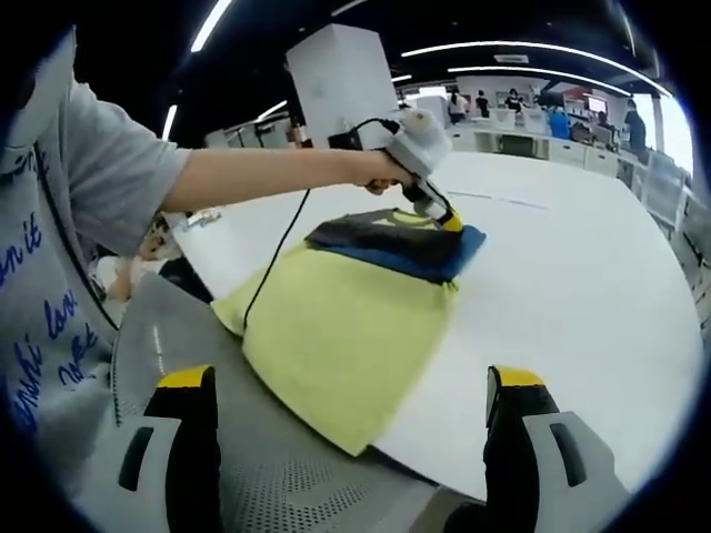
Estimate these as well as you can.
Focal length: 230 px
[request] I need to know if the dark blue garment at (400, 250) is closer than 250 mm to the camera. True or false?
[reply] false
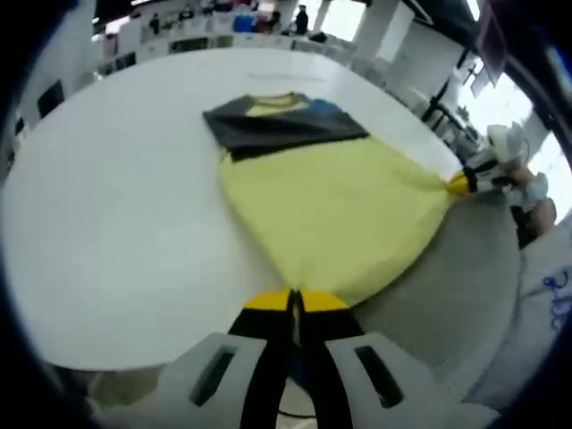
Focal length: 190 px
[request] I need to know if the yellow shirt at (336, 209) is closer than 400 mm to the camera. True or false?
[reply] true
